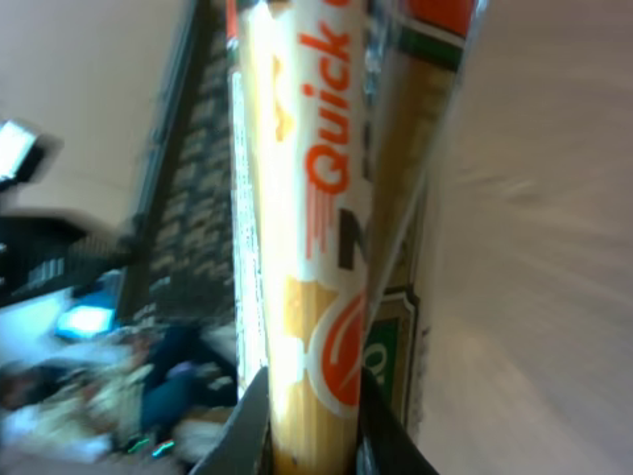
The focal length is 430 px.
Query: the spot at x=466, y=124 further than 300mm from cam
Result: yes
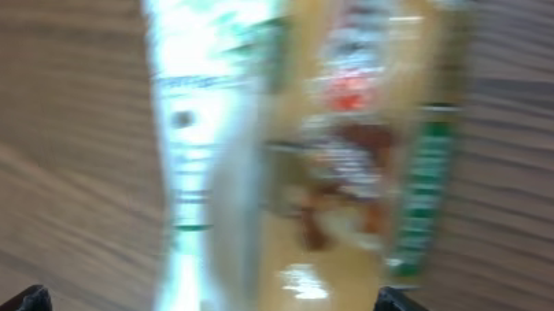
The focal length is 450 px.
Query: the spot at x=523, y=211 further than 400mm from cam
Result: no
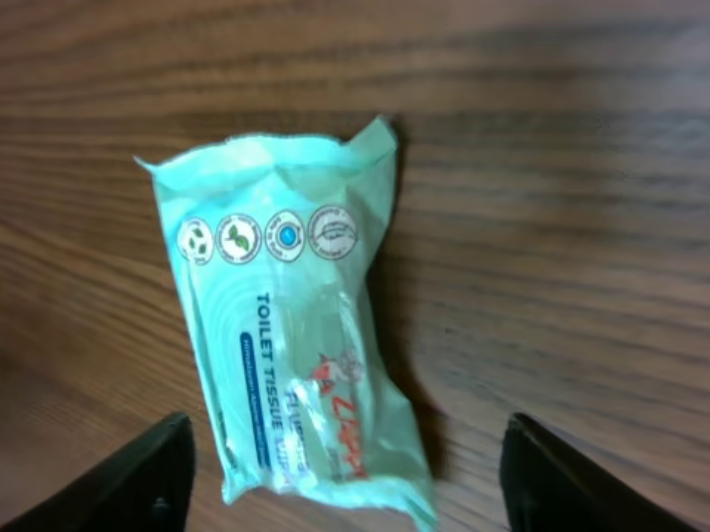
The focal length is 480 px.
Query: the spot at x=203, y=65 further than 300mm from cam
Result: no
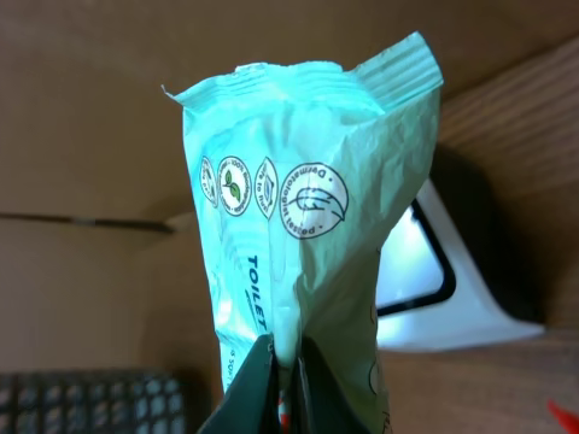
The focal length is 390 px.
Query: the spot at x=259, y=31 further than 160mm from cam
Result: yes
